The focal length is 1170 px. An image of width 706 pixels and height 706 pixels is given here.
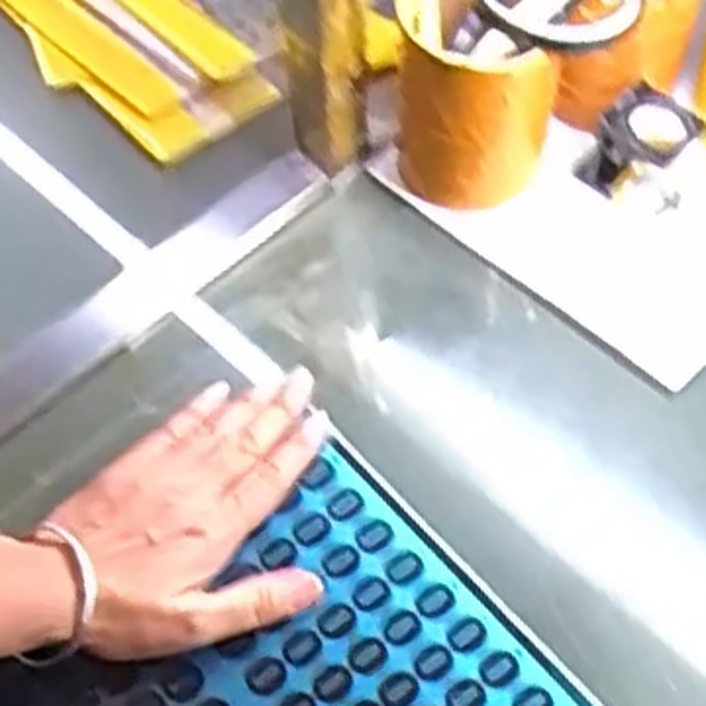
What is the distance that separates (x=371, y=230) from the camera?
2.085 ft

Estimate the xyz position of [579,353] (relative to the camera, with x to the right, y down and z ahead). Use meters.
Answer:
(0.115, 0.001, 0.594)

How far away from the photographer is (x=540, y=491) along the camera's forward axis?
57.7 centimetres

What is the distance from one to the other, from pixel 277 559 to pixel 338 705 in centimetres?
7.6

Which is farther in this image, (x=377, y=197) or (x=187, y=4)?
(x=187, y=4)

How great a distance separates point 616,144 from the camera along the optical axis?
63.3cm

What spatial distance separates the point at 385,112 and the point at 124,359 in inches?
8.75

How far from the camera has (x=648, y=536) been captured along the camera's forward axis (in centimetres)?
56.4

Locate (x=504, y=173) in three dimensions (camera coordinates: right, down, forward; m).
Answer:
(0.082, -0.095, 0.646)

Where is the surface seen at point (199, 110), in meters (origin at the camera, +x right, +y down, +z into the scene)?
(-0.086, -0.134, 0.695)

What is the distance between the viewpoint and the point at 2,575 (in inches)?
18.76

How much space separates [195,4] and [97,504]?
0.340m

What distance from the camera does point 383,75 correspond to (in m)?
0.702

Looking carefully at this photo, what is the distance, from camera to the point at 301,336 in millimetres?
615

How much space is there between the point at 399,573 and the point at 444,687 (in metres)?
0.058

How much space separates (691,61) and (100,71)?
335 mm

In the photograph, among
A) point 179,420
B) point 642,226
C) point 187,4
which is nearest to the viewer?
point 179,420

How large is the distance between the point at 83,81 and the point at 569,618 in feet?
1.368

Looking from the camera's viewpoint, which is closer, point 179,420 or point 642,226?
point 179,420

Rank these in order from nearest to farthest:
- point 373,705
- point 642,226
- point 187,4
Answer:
point 373,705 < point 642,226 < point 187,4

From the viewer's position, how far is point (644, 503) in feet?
1.867

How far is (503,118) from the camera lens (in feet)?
1.995
